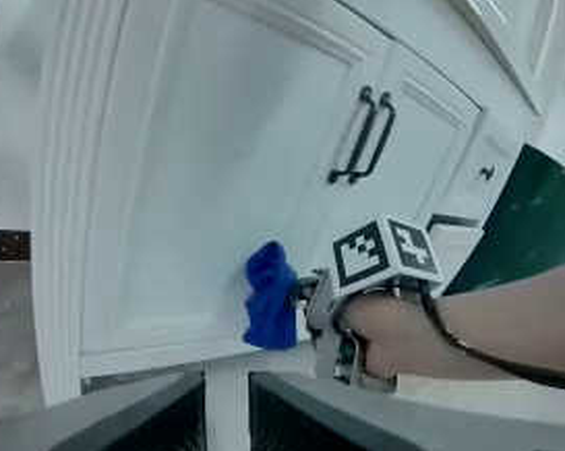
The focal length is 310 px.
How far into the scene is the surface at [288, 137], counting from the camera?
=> About 326 millimetres
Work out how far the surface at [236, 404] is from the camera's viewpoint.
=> About 572 millimetres
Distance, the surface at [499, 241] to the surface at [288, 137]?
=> About 1372 millimetres
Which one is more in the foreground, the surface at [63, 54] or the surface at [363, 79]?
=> The surface at [63, 54]
